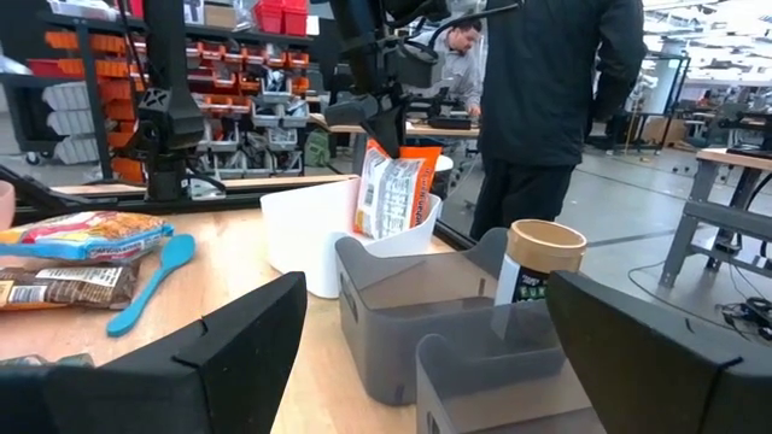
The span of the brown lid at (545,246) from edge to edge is 2.2 in.
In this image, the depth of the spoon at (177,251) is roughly 18.1 in.
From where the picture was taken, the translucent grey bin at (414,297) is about 16.3 in away.
